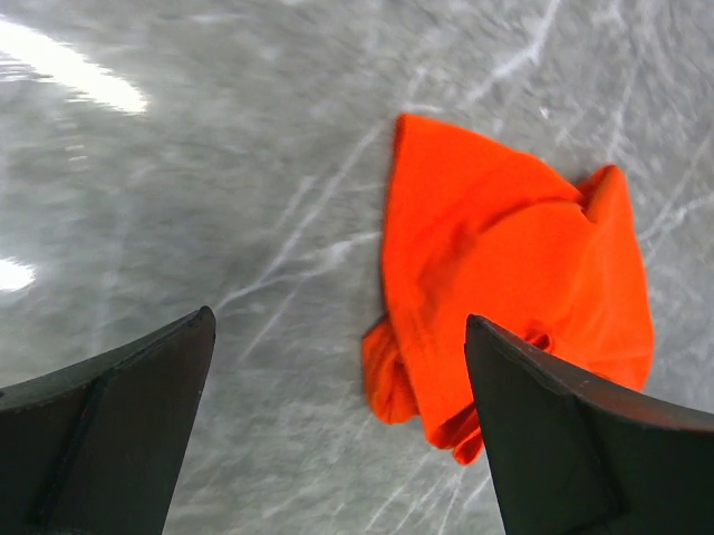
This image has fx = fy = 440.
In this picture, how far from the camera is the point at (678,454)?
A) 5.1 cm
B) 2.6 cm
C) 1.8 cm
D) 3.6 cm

A) 5.1 cm

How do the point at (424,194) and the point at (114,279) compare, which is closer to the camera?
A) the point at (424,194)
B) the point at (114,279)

B) the point at (114,279)

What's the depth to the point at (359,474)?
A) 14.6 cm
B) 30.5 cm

B) 30.5 cm

